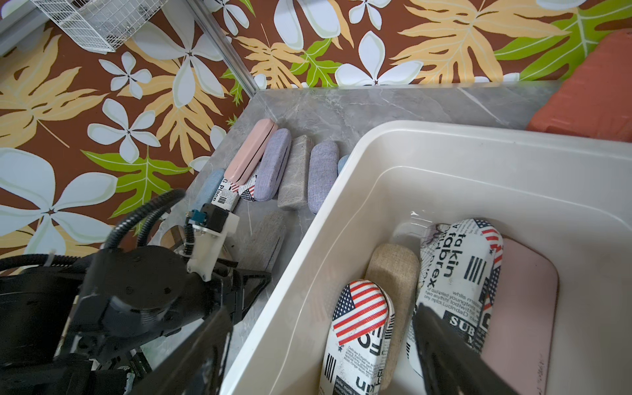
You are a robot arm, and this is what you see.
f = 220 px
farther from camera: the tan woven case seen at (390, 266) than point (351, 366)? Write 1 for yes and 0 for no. 1
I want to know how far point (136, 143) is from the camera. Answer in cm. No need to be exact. 59
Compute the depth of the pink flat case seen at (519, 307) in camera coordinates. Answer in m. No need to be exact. 0.22
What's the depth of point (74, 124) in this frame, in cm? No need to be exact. 49
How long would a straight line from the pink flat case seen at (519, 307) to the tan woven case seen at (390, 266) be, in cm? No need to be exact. 13
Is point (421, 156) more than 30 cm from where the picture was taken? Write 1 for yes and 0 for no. 0
